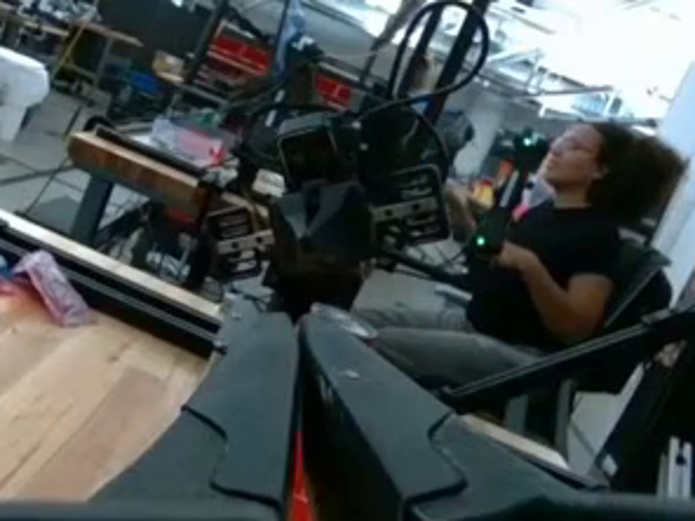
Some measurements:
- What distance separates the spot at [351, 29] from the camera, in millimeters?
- 5041 mm
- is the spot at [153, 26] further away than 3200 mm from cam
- yes
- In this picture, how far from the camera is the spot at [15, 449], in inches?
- 17.9 in
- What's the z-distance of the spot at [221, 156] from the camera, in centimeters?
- 216.0 cm
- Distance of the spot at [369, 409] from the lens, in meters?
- 0.078 m
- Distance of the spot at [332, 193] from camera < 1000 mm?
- yes
